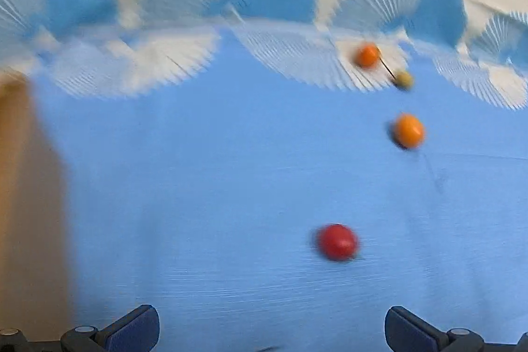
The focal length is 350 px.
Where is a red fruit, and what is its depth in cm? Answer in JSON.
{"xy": [337, 242], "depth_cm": 28.0}
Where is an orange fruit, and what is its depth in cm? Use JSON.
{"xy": [409, 131], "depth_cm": 35.6}
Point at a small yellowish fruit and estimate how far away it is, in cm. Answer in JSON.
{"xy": [405, 79], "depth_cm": 42.6}
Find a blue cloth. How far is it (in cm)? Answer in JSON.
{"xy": [214, 193], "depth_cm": 31.6}
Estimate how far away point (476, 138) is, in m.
0.403
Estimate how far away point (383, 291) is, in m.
0.281
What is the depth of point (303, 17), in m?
0.467
